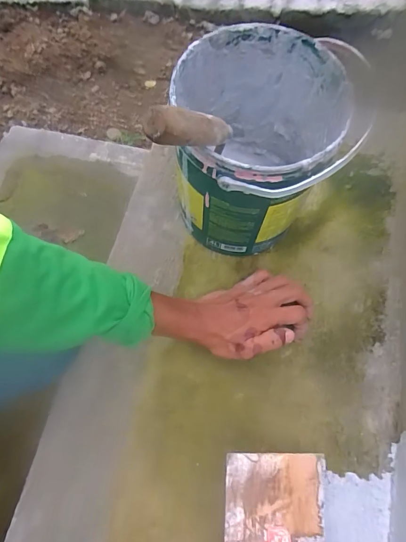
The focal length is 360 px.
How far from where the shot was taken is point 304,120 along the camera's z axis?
42.4cm

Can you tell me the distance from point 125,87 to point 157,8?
1.251ft

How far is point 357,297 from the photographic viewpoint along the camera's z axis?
47.6 centimetres

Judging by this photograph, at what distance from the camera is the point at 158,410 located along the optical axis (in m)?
0.431

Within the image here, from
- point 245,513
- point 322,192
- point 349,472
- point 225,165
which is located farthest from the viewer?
point 322,192

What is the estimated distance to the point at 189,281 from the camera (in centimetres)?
48.7

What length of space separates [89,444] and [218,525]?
0.547 feet

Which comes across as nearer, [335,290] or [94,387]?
[94,387]

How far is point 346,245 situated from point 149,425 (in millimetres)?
349

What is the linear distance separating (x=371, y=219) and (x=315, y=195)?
8.5cm

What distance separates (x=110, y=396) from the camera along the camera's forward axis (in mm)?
433

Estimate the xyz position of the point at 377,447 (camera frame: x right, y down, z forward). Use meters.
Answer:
(0.203, 0.205, 0.417)

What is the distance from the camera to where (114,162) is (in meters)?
0.800

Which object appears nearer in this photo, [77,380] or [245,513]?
[245,513]

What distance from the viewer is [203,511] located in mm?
391

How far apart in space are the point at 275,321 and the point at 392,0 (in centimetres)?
154.7

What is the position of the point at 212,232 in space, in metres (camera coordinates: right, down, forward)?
(0.011, -0.047, 0.442)

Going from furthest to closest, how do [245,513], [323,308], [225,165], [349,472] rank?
1. [323,308]
2. [349,472]
3. [245,513]
4. [225,165]

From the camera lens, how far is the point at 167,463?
16.14 inches

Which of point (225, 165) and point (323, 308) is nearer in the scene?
point (225, 165)

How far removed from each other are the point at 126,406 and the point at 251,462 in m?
0.158

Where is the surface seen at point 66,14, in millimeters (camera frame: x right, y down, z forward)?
(-593, -1115, 1563)

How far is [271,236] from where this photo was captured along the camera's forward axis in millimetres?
448
